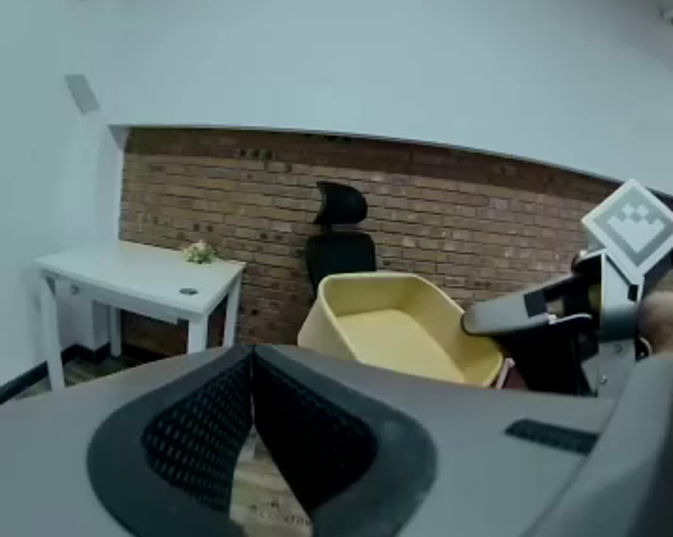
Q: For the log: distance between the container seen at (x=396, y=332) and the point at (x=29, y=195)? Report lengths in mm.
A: 1520 millimeters.
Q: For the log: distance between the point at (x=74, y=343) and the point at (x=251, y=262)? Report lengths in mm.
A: 1194 millimeters.
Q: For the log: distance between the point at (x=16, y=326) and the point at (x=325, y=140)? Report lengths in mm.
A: 1783 millimeters.
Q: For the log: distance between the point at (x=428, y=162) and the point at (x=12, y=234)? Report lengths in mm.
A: 2000 millimeters.
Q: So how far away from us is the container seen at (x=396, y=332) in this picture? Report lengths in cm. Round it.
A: 28 centimeters.
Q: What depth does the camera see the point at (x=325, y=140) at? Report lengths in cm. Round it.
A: 131 centimeters.
